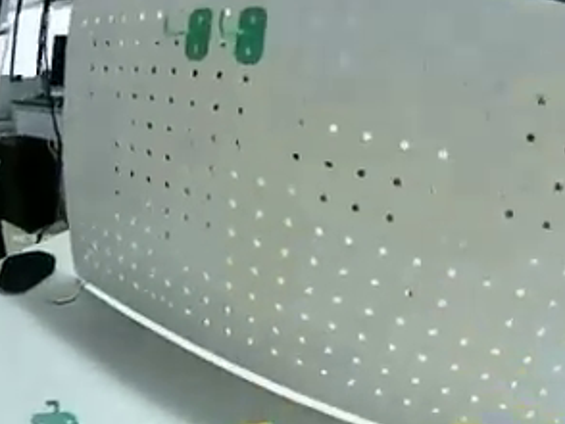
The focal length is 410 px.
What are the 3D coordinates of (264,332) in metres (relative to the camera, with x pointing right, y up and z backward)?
(-0.018, -0.109, -0.356)

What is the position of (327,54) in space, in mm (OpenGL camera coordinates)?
(28, 107, -261)

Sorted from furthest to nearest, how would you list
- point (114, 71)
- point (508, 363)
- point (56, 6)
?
point (56, 6)
point (114, 71)
point (508, 363)

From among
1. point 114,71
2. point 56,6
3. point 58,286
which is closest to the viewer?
point 114,71

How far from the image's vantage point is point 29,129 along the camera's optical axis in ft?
7.78

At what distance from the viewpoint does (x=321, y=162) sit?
0.28 metres

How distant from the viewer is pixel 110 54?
14.44 inches

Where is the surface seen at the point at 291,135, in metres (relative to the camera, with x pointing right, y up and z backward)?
(0.005, 0.056, -0.291)

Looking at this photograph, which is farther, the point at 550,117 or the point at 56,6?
the point at 56,6

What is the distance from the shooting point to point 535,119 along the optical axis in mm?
206

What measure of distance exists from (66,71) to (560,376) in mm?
578

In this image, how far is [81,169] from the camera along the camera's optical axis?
435 millimetres

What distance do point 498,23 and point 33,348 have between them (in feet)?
1.70

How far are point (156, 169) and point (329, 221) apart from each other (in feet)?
0.58

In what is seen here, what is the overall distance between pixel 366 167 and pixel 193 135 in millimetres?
153

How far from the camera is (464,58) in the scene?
0.715 feet

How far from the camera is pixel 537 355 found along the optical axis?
0.24m

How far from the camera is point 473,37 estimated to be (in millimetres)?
211

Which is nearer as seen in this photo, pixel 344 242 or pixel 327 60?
pixel 327 60

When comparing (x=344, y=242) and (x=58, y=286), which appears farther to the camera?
(x=58, y=286)

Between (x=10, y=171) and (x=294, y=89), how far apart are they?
8.072ft

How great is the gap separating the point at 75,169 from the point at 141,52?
17.8 centimetres

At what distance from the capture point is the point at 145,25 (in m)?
0.34
